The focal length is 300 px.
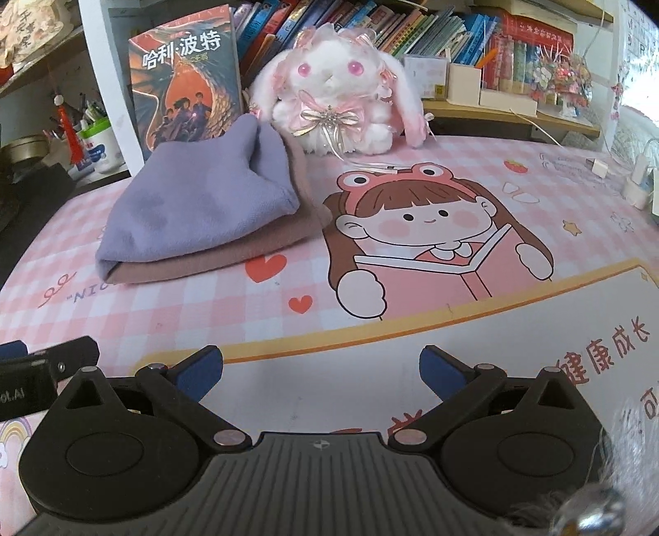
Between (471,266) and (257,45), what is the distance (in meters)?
0.429

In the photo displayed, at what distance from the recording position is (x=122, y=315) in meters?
0.215

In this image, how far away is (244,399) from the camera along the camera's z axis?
0.531 feet

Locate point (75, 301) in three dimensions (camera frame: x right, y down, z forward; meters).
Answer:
(-0.238, 0.027, 0.232)

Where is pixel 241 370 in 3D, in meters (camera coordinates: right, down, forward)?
(-0.047, 0.058, 0.176)

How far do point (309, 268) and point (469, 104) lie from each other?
0.425 metres

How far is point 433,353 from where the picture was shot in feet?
0.359

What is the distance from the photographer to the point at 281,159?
0.792 ft

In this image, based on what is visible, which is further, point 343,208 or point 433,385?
point 343,208

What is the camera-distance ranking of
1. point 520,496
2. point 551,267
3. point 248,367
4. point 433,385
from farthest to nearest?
point 551,267
point 248,367
point 433,385
point 520,496

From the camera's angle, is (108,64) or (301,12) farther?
(301,12)

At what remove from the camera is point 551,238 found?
0.233m

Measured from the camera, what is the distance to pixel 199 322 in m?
0.205

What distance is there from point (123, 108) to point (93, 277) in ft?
0.887

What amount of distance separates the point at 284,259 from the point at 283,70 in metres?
0.247

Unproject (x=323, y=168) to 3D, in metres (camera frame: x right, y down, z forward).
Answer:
(0.006, -0.125, 0.349)

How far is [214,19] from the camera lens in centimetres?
26.8

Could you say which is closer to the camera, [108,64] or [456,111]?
[108,64]

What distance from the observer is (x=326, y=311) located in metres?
0.204

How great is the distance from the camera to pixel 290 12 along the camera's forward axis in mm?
344

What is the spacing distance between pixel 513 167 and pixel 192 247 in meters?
0.396

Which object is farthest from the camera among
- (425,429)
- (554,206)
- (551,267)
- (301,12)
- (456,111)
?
(456,111)

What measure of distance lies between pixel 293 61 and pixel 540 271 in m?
0.345
